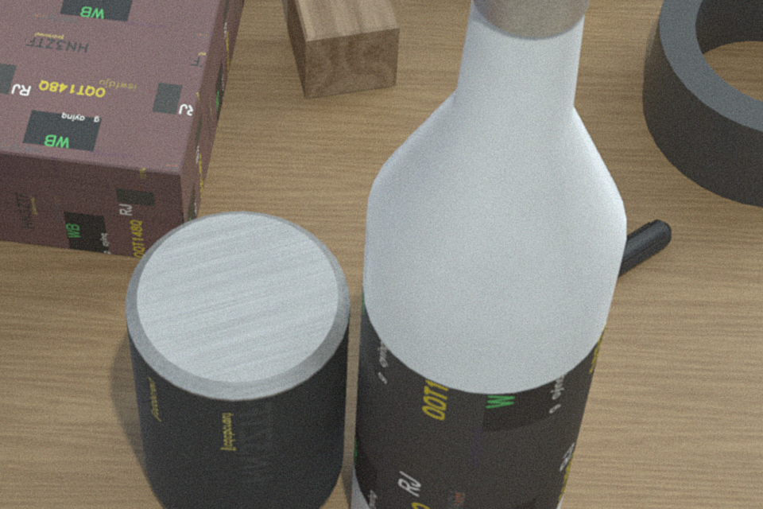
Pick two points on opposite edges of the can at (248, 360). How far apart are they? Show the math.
Physical size ≈ 7.2 cm
Edge pixels: (131, 360), (347, 360)
Apparent size = 347 - 131 = 216 px
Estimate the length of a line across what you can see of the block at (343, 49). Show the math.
Physical size ≈ 4.6 cm
Edge pixels: (292, 49), (397, 49)
Apparent size = 397 - 292 = 105 px
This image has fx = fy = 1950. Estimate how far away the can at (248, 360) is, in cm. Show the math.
Distance from the camera = focal length * physical size / apparent size = 1950 * 7.2 / 216 = 65.0 cm
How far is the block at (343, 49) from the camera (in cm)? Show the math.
Distance from the camera = focal length * physical size / apparent size = 1950 * 4.6 / 105 = 85.4 cm
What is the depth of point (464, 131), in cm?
52.0
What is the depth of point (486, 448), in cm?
60.4
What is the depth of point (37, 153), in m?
0.73
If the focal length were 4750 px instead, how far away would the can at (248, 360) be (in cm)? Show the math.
Distance from the camera = focal length * physical size / apparent size = 4750 * 7.2 / 216 = 158.3 cm
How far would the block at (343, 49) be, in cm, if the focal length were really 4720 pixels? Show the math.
Distance from the camera = focal length * physical size / apparent size = 4720 * 4.6 / 105 = 206.8 cm
